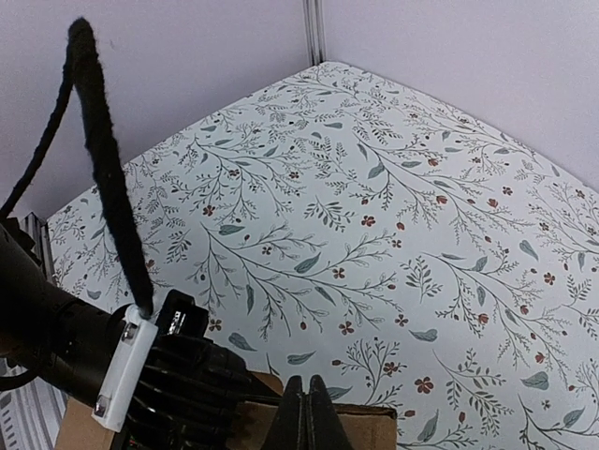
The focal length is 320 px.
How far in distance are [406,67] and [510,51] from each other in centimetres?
22.3

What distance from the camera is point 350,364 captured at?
271mm

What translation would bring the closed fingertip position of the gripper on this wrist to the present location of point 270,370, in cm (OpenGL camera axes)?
(-3.0, -8.4, -18.2)

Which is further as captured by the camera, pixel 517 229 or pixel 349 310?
pixel 517 229

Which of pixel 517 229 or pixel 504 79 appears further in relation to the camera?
pixel 504 79

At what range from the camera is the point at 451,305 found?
0.294 m

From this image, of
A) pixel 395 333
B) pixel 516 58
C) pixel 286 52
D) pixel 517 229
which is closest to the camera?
pixel 395 333

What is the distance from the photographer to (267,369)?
0.904 ft

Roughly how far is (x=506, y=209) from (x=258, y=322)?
0.339 m

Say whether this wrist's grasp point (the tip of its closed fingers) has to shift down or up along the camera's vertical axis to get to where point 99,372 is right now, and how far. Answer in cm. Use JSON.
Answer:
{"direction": "down", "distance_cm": 2.1}

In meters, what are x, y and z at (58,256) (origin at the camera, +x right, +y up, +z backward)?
(-0.374, -0.051, -0.392)

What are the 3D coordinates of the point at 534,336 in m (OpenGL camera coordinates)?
(0.242, -0.117, -0.255)

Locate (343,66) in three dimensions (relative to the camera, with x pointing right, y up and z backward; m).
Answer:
(0.099, 0.360, -0.670)

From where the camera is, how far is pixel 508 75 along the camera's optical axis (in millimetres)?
402

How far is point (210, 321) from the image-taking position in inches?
12.33

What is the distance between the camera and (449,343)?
10.60 inches

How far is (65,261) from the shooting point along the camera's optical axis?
384 mm

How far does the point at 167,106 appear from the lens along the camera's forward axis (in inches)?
22.16

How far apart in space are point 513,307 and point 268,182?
346mm

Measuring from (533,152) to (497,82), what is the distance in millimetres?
131

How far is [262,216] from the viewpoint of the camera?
39.9 centimetres

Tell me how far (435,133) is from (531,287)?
0.288m

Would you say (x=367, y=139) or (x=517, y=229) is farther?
(x=367, y=139)

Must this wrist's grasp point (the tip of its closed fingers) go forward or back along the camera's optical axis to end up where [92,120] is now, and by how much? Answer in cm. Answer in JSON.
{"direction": "back", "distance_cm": 3.5}

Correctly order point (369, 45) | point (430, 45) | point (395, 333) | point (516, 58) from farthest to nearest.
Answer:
1. point (369, 45)
2. point (430, 45)
3. point (516, 58)
4. point (395, 333)

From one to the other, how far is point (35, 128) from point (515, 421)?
77.0 cm

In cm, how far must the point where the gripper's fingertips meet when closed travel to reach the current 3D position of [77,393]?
12.7
